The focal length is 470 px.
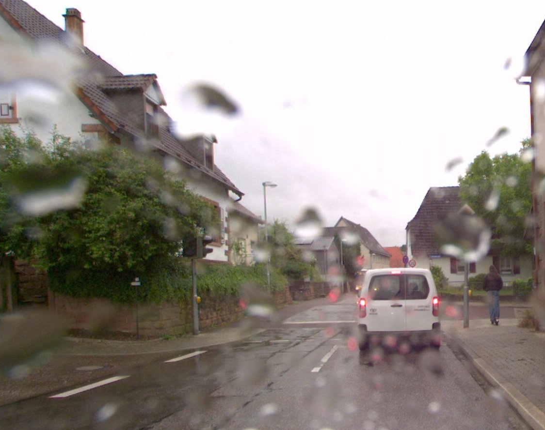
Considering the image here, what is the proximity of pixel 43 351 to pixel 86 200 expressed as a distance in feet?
11.8

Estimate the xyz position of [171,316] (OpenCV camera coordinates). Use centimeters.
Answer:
(-273, 295, 1466)

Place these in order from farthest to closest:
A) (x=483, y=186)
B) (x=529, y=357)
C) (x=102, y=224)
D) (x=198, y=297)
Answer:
1. (x=483, y=186)
2. (x=198, y=297)
3. (x=102, y=224)
4. (x=529, y=357)

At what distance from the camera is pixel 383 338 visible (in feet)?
30.6

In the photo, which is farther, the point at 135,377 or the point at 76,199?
the point at 135,377

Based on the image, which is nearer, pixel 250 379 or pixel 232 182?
pixel 250 379

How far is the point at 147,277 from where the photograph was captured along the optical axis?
14.3 meters

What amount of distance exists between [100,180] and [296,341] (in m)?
6.43

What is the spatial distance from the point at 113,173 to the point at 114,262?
8.74 feet

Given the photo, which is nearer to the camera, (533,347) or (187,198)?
(533,347)

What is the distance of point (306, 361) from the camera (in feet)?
29.1

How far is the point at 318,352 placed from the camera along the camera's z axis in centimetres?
990

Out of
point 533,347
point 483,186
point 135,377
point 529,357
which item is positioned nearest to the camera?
point 529,357

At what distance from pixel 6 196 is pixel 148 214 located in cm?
285

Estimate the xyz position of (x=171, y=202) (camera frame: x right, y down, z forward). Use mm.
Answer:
(-2367, -254, 13351)

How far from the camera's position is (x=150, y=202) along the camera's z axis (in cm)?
1309

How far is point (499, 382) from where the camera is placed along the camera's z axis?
575cm

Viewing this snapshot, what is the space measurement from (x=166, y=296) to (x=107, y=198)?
9.51 ft

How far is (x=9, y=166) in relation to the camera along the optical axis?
14248mm

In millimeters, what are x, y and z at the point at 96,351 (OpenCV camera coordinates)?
(-3906, 3220, 12319)

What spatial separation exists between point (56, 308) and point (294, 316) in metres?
8.58

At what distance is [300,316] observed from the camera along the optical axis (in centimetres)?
2005

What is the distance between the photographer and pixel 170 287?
14.4 meters
